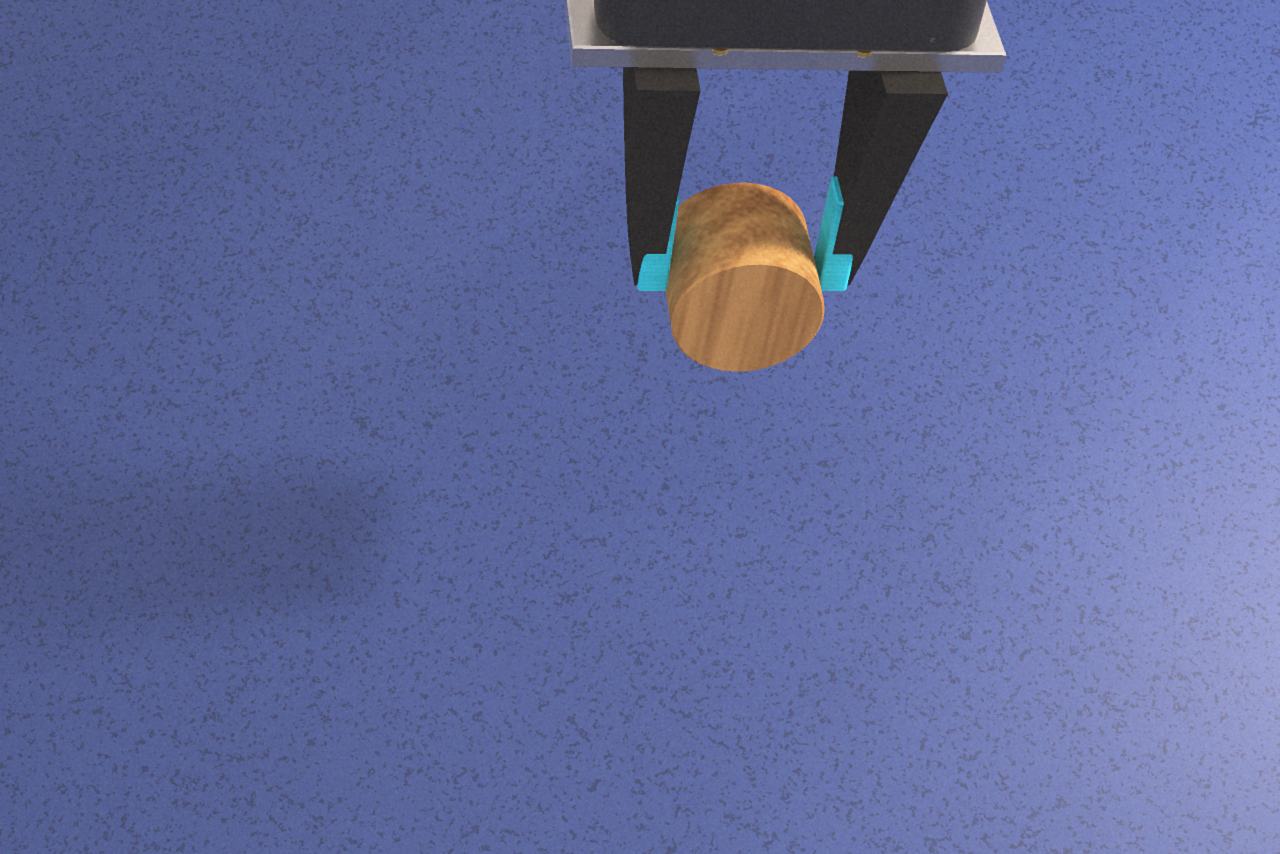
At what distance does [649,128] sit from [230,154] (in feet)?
0.837

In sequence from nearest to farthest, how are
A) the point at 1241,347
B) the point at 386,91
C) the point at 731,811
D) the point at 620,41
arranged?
the point at 620,41 < the point at 731,811 < the point at 1241,347 < the point at 386,91

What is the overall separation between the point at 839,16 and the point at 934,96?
0.101 feet

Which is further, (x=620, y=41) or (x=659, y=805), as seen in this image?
(x=659, y=805)

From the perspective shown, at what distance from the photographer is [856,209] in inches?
19.37

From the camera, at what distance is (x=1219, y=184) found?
2.197ft

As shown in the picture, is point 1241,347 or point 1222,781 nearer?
point 1222,781

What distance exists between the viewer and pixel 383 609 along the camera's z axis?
0.585m

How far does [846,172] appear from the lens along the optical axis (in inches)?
19.34

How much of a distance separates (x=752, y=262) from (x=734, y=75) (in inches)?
8.38

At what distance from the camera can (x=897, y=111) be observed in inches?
18.04

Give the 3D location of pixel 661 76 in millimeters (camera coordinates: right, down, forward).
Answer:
(5, -81, 448)

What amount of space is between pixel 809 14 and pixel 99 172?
1.031 feet

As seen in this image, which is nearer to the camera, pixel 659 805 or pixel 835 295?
pixel 659 805

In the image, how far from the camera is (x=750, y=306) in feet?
1.654

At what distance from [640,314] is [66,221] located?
0.642ft

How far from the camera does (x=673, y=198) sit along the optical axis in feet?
1.582

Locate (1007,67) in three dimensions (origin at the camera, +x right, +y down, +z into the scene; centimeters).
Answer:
(13.1, -12.8, 69.3)

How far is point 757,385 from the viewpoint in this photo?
2.054ft

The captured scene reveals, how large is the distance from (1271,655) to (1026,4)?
26.0 cm

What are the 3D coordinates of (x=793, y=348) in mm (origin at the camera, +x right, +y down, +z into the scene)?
(41, -21, 517)

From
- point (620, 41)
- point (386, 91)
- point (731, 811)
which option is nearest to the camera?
point (620, 41)

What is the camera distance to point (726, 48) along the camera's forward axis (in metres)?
0.447
